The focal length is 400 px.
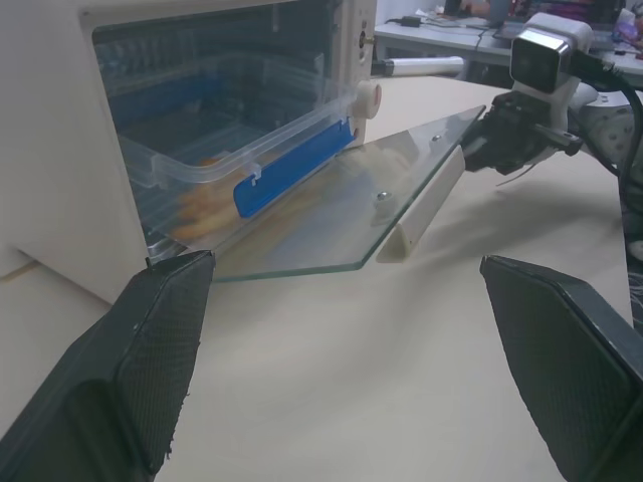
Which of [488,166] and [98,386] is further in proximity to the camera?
[488,166]

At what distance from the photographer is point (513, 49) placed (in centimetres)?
30.2

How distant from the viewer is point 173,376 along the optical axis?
0.074m

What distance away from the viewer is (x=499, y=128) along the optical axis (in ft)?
1.090

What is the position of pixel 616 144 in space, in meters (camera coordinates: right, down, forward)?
(0.276, -0.092, 0.366)

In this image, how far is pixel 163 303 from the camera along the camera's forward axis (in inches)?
2.76

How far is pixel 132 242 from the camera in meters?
0.208

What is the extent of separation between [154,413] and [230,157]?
0.599ft

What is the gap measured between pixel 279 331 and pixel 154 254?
0.090 m

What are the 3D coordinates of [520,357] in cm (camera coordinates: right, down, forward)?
(4.2, 2.5, 8.3)

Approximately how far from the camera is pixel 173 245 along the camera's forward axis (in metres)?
0.232

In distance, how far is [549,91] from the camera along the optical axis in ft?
0.996

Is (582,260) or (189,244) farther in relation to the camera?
(582,260)

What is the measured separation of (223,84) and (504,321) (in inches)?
15.42

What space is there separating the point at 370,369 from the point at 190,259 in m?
0.171

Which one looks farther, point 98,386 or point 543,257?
point 543,257

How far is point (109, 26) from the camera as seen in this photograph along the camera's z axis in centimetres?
15.7

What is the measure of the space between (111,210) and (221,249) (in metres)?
0.073

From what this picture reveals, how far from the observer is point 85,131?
0.174 m

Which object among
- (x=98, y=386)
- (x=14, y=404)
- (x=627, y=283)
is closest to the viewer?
(x=98, y=386)

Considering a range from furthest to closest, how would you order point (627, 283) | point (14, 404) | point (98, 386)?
point (627, 283)
point (14, 404)
point (98, 386)

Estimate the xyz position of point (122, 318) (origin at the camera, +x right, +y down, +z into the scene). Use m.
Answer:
(-0.033, 0.013, 0.064)

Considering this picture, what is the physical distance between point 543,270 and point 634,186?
37.9 cm
